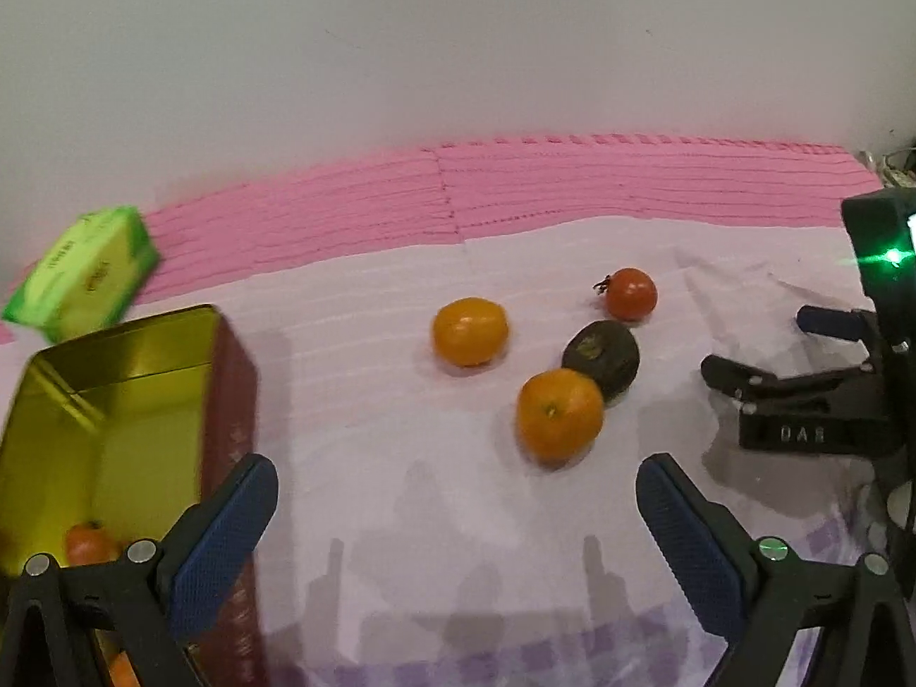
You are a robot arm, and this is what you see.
1. Suppose a bug flipped the camera feed horizontally. Would the red tomato seen at (630, 293) then show up to the left or right of the orange seen at (469, 328)?
left
2. If this photo were rotated 180 degrees, would the whole green tissue pack seen at (108, 248) end up to the left or right of the orange seen at (469, 328)?
right
3. Trimming the picture from its left side, which would disappear sooner: the whole green tissue pack seen at (108, 248) or the red tomato seen at (630, 293)?
the whole green tissue pack
